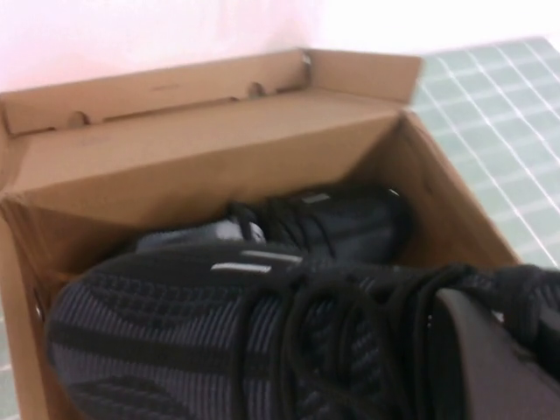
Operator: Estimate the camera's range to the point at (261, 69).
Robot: about 56.5 centimeters
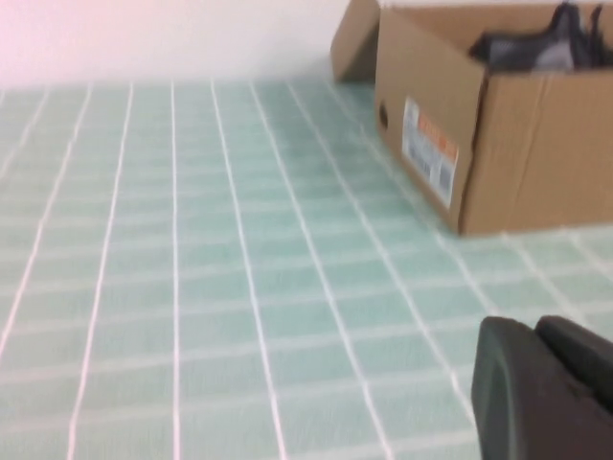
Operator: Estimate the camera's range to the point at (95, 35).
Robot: about 69.7 centimeters
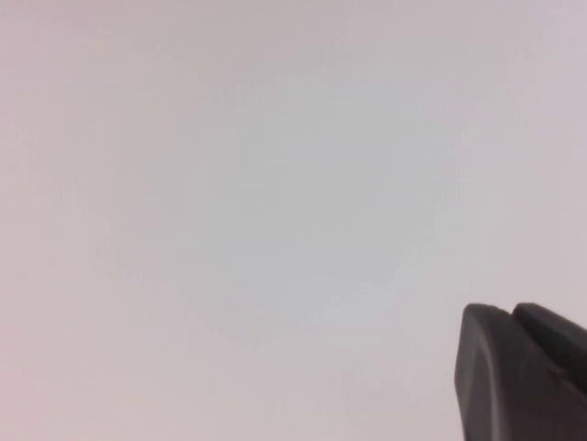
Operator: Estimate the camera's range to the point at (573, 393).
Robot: about 7.7 centimeters
